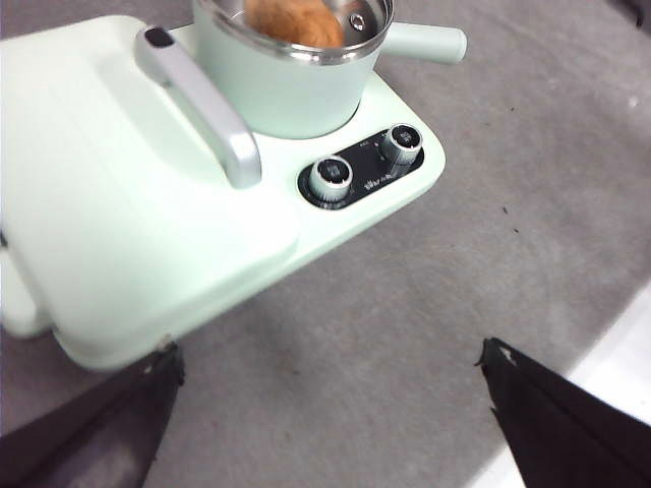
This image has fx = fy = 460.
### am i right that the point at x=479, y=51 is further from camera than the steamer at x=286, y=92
yes

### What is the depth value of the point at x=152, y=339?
0.293 m

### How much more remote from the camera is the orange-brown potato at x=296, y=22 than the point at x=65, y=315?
0.093 m

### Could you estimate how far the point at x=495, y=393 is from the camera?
0.113 m

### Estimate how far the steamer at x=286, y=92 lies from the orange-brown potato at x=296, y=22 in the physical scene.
0.055 m

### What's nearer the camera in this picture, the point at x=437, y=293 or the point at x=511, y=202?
the point at x=437, y=293

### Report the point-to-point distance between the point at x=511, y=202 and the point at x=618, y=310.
0.151 m

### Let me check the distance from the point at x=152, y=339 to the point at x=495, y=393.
0.238 m

